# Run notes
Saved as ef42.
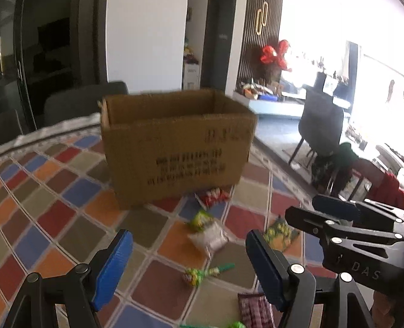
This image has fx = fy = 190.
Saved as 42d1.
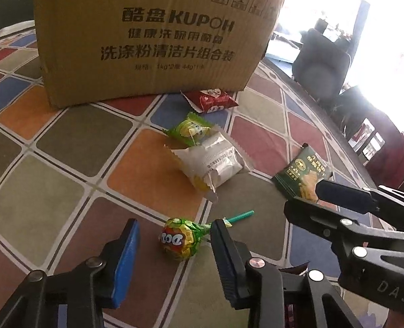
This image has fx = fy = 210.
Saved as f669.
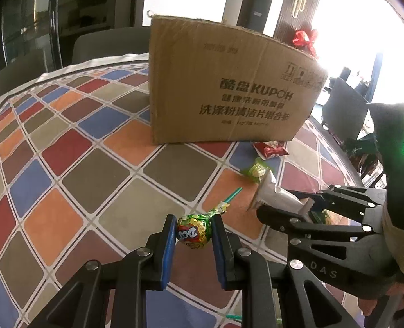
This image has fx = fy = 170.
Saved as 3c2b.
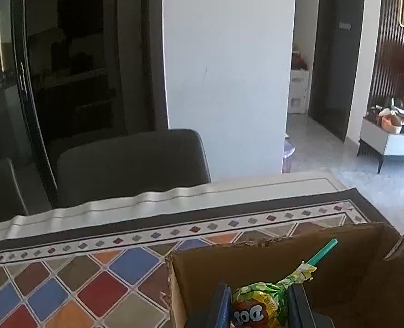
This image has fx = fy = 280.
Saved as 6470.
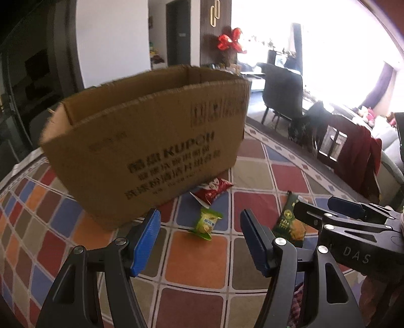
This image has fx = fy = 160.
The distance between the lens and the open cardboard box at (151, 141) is thirteen centimetres.
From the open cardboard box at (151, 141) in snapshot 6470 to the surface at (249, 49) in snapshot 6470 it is three hundred thirty-two centimetres.
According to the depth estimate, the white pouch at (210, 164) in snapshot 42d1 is thirteen centimetres from the camera.
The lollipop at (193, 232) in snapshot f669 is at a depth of ten centimetres.
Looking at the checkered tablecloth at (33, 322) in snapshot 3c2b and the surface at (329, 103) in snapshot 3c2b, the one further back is the surface at (329, 103) in snapshot 3c2b.
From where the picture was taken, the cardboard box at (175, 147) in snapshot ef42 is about twenty-five centimetres away.
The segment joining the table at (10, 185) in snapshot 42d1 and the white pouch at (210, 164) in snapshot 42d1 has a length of fifteen centimetres.
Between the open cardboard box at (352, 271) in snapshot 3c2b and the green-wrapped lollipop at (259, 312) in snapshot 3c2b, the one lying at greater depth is the open cardboard box.
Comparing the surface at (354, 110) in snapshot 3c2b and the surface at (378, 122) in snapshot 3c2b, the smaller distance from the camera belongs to the surface at (378, 122) in snapshot 3c2b.
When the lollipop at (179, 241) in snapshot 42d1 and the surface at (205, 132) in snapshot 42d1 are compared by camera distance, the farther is the surface at (205, 132) in snapshot 42d1.
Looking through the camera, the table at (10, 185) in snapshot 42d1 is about ten centimetres away.
